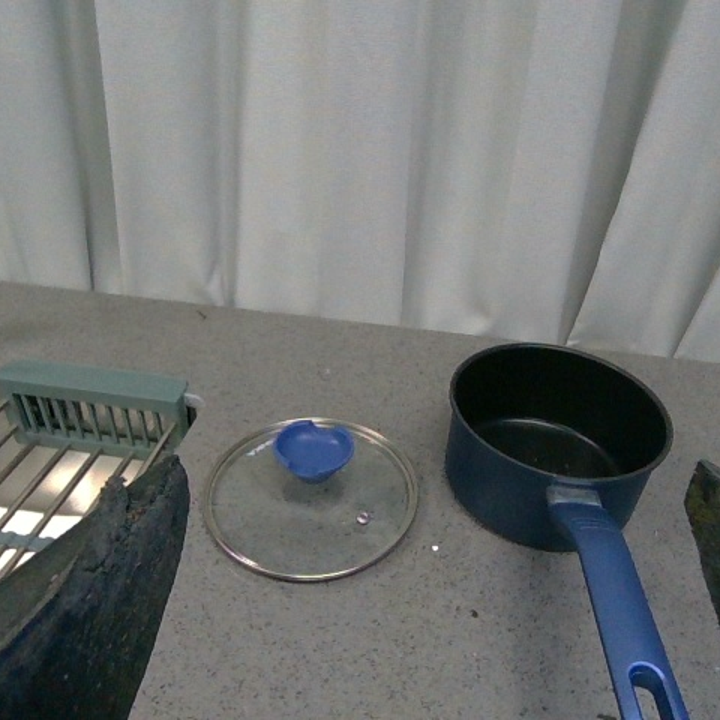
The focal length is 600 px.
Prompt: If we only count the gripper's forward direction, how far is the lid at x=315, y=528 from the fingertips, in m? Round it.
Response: 0.25 metres

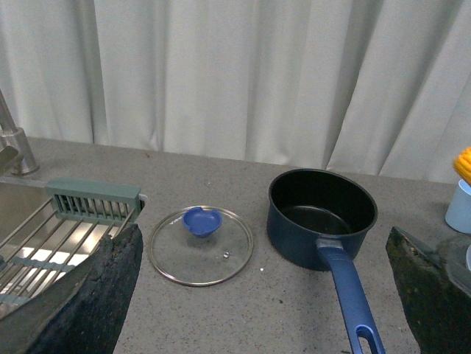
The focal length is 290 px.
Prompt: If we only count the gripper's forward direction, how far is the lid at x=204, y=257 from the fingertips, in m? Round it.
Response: 0.26 metres

